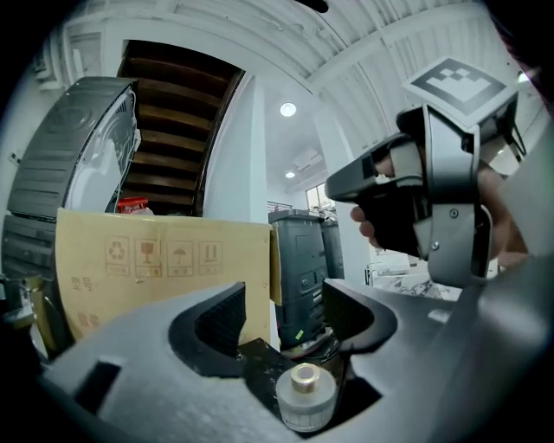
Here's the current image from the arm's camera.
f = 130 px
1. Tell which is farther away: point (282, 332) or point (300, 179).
point (300, 179)
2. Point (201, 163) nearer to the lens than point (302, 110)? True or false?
true
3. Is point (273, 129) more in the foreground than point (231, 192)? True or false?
false
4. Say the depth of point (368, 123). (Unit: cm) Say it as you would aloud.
one hundred sixty-three centimetres
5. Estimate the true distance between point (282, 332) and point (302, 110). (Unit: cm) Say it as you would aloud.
four hundred ninety-five centimetres
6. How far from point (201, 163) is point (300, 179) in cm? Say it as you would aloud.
six hundred twenty-eight centimetres
